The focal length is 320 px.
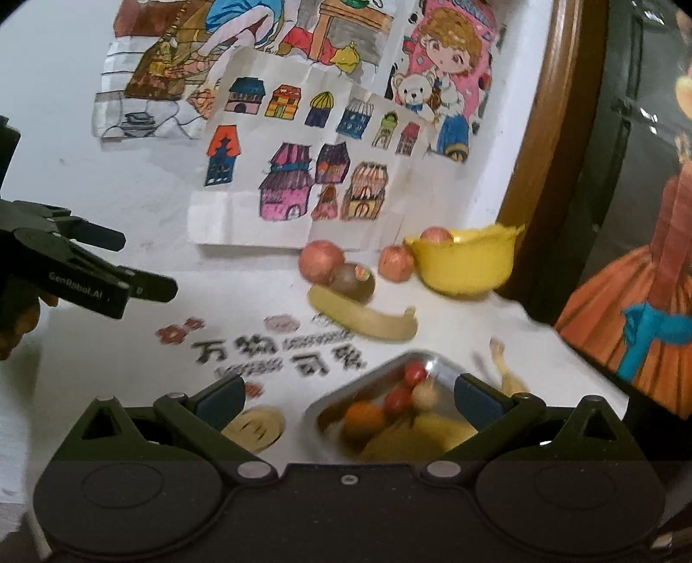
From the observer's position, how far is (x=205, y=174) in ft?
1.16

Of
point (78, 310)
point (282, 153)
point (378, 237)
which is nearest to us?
point (78, 310)

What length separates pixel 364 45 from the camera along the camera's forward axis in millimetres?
357

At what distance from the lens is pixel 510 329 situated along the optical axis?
0.51 m

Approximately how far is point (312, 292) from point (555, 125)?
0.59m

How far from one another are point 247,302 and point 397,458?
0.26 meters

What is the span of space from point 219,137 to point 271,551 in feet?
1.34

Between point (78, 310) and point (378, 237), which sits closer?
point (78, 310)

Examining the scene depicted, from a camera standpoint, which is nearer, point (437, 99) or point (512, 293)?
point (437, 99)

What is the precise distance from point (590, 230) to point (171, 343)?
0.91 metres

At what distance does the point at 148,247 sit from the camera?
0.35 meters

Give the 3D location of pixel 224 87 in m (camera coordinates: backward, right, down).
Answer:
(-0.302, -0.148, -0.249)

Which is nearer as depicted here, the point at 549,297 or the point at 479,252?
the point at 479,252

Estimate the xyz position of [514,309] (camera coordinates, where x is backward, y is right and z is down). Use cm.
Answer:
(-58.4, 32.6, 2.1)

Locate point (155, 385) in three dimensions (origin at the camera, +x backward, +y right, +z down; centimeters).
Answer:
(-23.1, -16.4, 7.3)

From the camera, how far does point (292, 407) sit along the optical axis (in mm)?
261

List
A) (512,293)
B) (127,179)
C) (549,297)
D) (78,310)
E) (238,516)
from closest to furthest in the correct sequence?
(238,516) < (78,310) < (127,179) < (512,293) < (549,297)

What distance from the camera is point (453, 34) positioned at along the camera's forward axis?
408 mm

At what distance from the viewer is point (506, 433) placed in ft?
0.21

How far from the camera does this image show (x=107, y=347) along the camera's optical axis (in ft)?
0.80

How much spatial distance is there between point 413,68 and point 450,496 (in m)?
0.56

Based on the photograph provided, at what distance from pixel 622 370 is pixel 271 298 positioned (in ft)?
3.01

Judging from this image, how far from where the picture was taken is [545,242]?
686 millimetres
